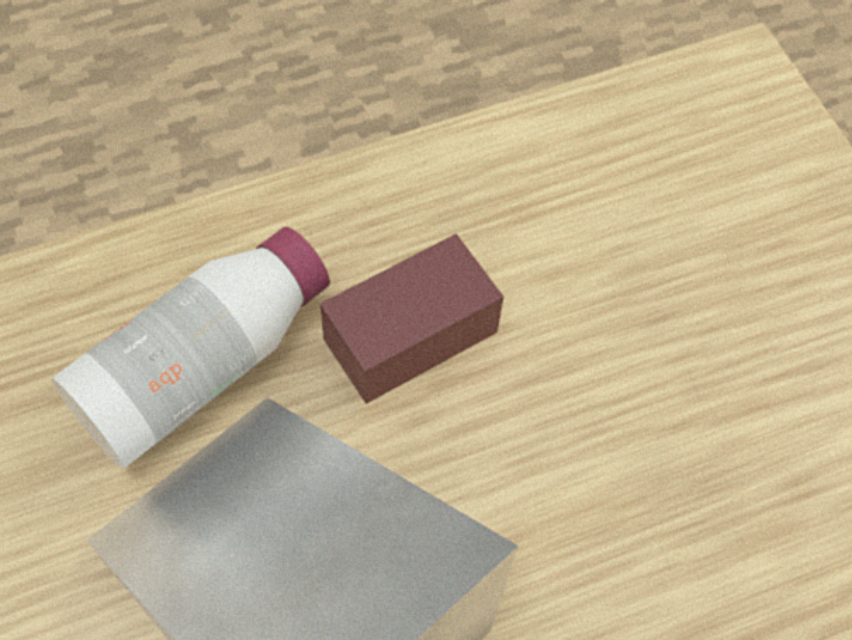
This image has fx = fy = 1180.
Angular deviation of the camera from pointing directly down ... 29°
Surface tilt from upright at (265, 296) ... 50°
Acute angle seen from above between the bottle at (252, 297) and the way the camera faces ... 43°
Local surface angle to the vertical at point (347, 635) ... 53°
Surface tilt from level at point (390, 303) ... 0°
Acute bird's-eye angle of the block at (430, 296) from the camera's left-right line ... 32°
